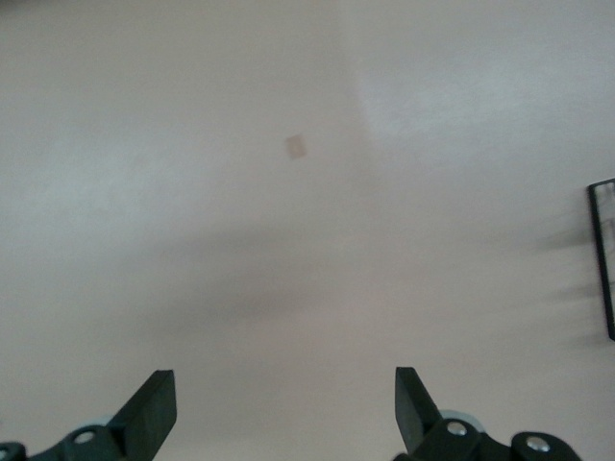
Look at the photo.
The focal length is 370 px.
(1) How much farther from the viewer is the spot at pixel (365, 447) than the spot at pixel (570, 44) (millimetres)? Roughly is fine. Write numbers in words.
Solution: One hundred twenty-four millimetres
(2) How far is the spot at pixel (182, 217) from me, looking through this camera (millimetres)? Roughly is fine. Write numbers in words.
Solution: Five hundred thirty-nine millimetres
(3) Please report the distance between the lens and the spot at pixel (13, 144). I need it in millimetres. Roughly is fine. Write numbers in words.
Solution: Five hundred forty millimetres
